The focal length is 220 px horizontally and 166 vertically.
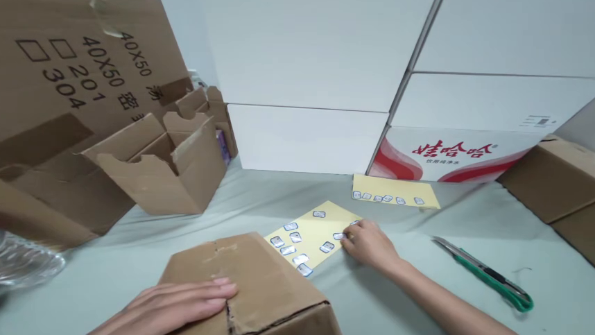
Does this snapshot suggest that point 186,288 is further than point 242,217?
No

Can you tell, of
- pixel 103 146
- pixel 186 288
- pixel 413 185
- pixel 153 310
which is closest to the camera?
pixel 153 310

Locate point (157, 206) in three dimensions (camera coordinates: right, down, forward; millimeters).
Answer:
(-277, 106, 430)

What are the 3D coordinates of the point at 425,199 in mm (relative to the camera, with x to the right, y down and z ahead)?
(320, 106, 528)

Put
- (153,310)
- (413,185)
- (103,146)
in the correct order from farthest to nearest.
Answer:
(413,185) > (103,146) > (153,310)

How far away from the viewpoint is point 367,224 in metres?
0.382

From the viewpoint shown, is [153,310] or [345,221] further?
[345,221]

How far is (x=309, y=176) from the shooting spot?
609 millimetres

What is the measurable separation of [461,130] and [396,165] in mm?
161

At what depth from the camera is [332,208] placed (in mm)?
484

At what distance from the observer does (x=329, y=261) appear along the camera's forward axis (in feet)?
1.164

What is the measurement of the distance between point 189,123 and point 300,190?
0.322 metres

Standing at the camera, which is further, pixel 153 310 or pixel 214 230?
pixel 214 230

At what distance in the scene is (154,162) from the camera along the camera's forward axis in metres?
0.350

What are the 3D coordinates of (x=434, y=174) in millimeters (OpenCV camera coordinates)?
(370, 28, 586)

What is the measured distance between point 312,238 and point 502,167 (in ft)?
1.803

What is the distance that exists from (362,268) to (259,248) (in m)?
0.219

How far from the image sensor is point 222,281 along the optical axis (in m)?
0.149

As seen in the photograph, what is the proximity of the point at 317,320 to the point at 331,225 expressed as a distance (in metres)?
0.339

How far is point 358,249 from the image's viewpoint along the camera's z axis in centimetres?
32.8

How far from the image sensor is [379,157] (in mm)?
562

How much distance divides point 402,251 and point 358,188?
0.226 meters

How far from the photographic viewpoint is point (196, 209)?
44.3 centimetres
